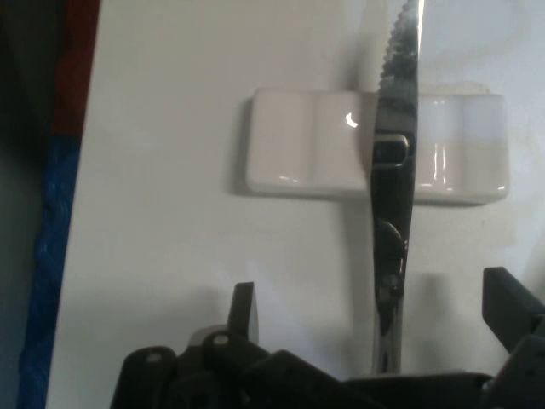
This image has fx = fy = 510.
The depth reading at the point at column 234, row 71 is 24.5cm.
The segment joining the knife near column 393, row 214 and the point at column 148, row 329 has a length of 12.2cm.
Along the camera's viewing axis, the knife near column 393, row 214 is 21.1cm out.
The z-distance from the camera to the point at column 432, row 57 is 23.8cm.
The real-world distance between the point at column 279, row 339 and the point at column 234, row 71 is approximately 12.7cm.
